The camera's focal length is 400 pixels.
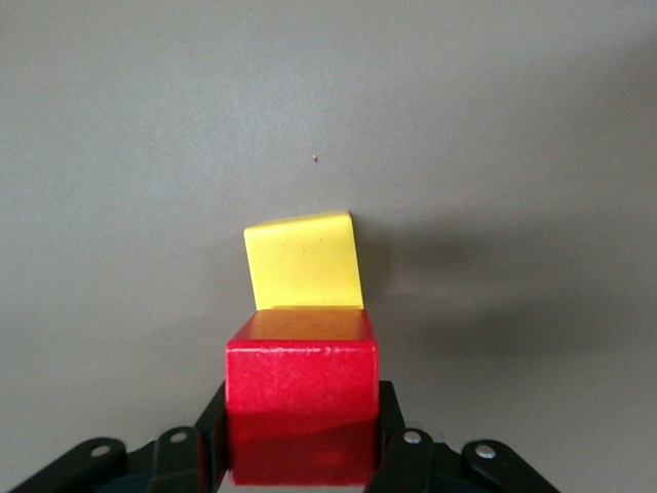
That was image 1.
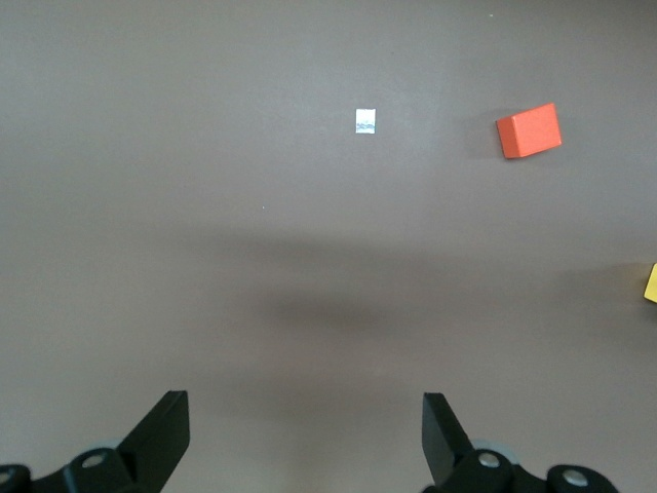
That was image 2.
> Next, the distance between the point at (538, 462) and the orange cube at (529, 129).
approximately 489mm
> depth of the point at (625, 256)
approximately 528mm
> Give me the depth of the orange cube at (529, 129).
approximately 454mm
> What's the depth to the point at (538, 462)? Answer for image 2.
approximately 597mm
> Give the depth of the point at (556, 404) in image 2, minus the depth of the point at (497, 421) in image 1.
335mm
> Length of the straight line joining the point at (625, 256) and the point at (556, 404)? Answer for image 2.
approximately 231mm
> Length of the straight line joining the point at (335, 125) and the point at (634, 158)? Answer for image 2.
approximately 382mm
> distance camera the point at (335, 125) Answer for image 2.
approximately 501mm
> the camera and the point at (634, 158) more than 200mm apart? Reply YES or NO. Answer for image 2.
YES
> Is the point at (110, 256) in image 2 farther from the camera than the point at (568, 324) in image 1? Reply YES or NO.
YES
